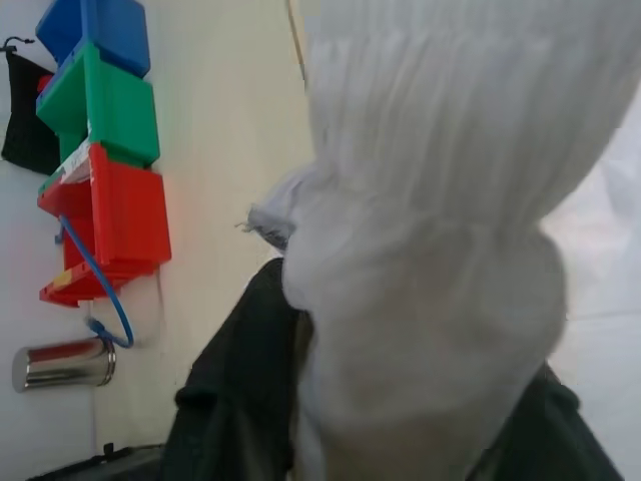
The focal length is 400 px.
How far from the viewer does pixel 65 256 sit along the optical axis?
1.666ft

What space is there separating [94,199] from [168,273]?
10.3cm

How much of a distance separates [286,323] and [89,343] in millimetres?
495

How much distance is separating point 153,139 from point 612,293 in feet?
1.518

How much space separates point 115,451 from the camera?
427mm

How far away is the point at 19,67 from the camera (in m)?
0.549

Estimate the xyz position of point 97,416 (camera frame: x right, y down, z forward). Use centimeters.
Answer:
(-27.8, 21.7, 48.9)

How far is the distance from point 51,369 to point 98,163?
23.7 cm

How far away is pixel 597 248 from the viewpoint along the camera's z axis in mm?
169

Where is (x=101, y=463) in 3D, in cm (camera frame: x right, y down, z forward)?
(-22.5, 22.7, 40.3)

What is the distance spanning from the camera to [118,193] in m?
0.406

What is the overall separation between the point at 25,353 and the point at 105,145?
24.8cm

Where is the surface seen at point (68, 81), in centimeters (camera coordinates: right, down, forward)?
(-29.9, -19.2, 46.6)

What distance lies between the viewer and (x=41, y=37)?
55.1 cm

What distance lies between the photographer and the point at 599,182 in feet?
0.562

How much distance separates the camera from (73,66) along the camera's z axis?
1.467 feet

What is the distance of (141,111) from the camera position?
1.530 ft

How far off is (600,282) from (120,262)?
0.385 m
